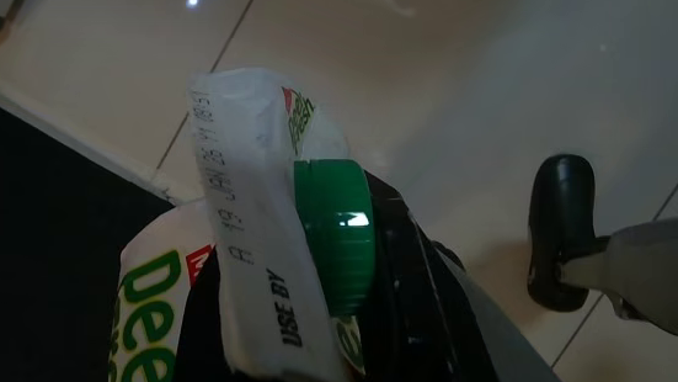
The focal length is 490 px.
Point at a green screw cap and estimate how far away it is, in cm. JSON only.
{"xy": [331, 189], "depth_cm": 7.8}
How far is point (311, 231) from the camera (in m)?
0.074
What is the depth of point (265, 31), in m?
0.625
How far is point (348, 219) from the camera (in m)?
0.074
